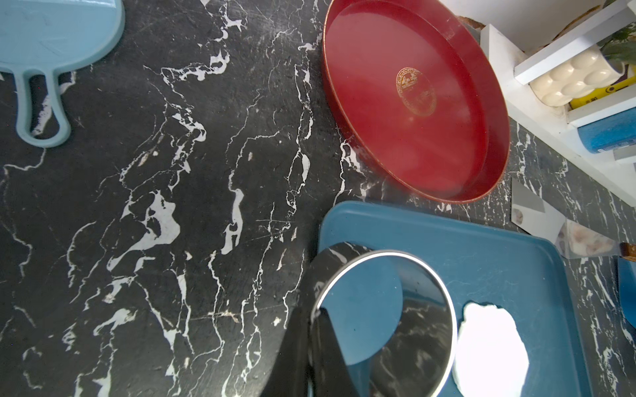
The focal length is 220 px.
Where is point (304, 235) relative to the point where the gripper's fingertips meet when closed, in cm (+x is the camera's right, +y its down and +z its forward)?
(-0.6, -1.3, 11.3)

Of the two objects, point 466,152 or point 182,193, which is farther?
point 466,152

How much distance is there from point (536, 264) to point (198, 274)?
1.398 ft

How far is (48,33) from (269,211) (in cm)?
21.1

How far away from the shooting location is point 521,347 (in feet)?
0.857

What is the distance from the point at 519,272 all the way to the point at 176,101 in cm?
44.2

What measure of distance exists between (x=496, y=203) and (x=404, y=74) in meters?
0.215

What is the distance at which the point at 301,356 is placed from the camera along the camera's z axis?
0.066m

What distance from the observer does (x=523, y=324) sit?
274 millimetres

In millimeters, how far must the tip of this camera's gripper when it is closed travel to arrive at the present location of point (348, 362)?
132

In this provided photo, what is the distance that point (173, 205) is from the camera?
176 mm

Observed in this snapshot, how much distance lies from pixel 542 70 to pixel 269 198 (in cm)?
49.3

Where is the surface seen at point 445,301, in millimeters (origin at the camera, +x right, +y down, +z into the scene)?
(67, 51, 112)

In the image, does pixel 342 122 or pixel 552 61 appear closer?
pixel 342 122

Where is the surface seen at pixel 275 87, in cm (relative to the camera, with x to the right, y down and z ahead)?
(-3.8, -10.4, 23.4)

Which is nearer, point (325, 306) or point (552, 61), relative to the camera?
point (325, 306)

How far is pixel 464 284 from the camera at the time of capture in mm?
256

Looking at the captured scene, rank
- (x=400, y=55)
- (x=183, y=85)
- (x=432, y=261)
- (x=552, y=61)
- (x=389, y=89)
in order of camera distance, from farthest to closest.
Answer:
1. (x=552, y=61)
2. (x=400, y=55)
3. (x=389, y=89)
4. (x=432, y=261)
5. (x=183, y=85)

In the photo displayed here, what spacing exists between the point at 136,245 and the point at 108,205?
0.112 ft

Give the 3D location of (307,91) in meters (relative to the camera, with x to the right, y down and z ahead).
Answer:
(-0.004, -0.106, 0.247)

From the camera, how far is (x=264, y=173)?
208 millimetres

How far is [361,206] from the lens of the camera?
225 millimetres

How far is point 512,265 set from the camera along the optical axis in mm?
292

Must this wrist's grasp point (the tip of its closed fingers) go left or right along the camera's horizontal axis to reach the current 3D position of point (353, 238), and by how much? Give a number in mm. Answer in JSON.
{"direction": "right", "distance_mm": 41}

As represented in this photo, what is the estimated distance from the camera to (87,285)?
14.8 cm

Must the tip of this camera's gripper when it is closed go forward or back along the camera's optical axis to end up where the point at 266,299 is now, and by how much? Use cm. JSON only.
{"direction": "forward", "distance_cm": 8.9}

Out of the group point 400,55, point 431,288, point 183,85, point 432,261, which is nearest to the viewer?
point 431,288
